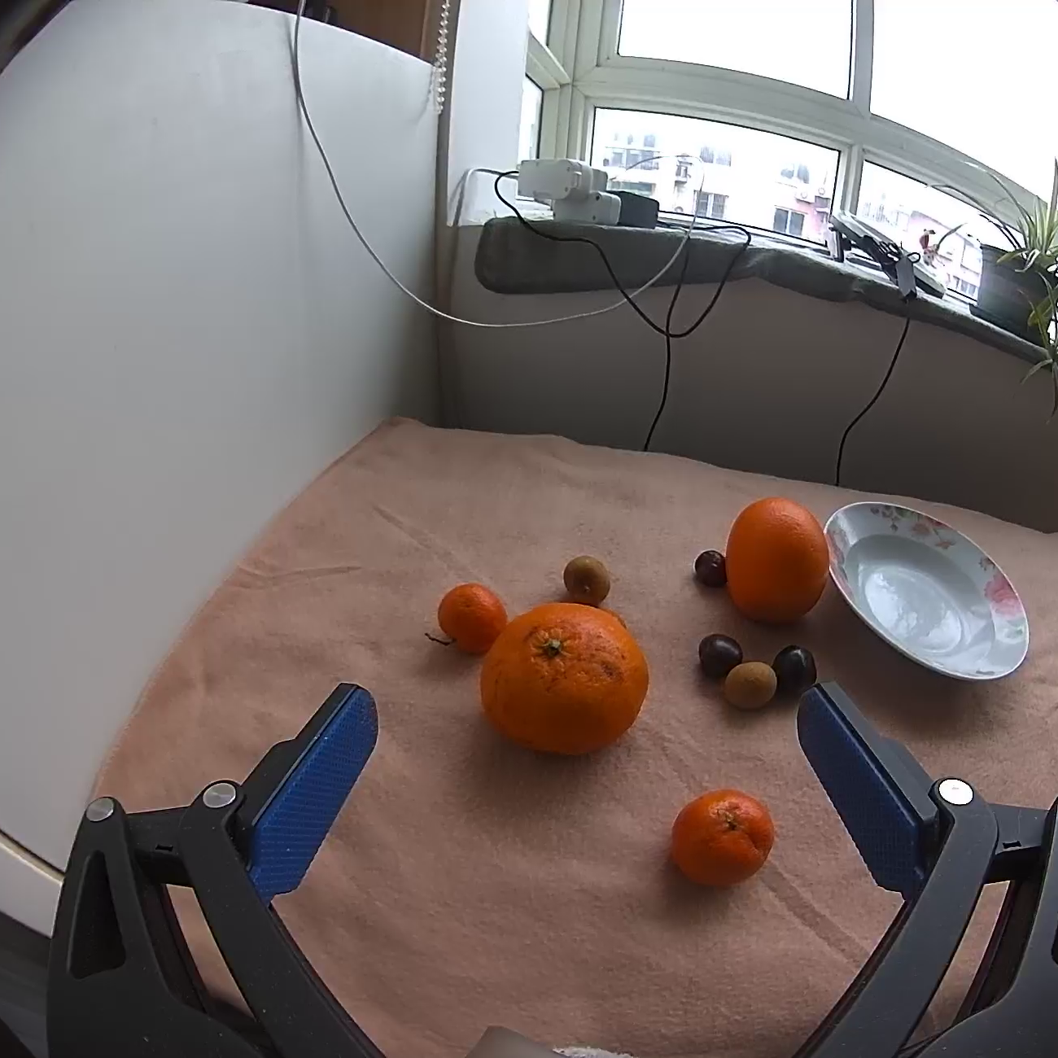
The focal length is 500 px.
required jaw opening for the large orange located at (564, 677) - 7.1 cm
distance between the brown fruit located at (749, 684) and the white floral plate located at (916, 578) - 20.1 cm
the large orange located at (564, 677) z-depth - 19.5 cm
